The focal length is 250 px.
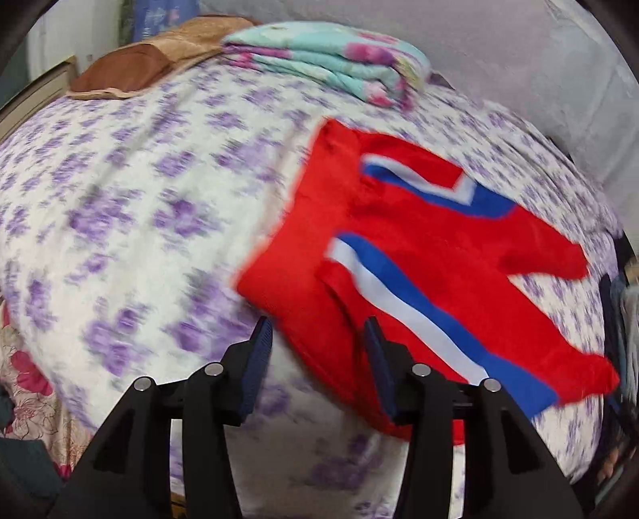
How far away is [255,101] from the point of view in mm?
298

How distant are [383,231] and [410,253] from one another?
2.6 cm

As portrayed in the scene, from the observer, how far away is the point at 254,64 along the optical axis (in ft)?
1.297

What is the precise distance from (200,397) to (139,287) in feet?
0.361

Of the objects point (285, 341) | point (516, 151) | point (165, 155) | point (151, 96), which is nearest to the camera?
point (285, 341)

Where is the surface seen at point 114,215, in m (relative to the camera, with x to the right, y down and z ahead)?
(-0.170, -0.037, 0.150)

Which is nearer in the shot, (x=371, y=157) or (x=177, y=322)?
(x=177, y=322)

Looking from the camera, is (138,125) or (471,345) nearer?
(471,345)

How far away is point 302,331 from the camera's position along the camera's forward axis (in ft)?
0.426

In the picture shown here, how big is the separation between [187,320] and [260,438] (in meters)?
0.080

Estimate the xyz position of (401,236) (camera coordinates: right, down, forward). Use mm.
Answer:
(64, -18, 186)

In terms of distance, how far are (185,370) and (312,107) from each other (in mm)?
349

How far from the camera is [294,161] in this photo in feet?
0.750

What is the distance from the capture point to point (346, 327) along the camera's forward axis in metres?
0.135

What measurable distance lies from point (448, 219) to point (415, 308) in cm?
12.7

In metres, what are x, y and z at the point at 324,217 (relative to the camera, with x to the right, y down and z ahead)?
(0.004, -0.031, 0.181)

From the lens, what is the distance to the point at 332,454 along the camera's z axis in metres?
0.108

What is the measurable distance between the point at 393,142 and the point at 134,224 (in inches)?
11.15

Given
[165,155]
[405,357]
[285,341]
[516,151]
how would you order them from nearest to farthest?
[405,357] < [285,341] < [165,155] < [516,151]

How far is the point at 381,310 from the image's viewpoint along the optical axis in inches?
5.74

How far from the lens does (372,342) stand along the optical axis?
101mm

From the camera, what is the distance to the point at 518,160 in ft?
1.589

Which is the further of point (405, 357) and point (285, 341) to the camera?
point (285, 341)
